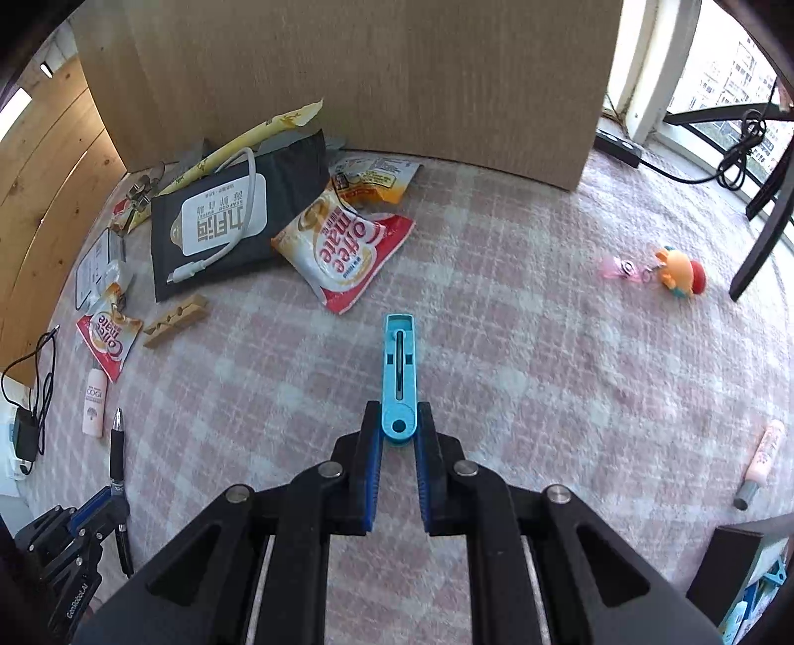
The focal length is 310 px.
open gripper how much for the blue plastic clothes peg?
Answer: Roughly 1.4 centimeters
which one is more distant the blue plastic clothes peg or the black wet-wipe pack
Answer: The black wet-wipe pack
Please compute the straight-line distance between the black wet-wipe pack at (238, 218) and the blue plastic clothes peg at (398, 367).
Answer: Roughly 12.8 centimeters
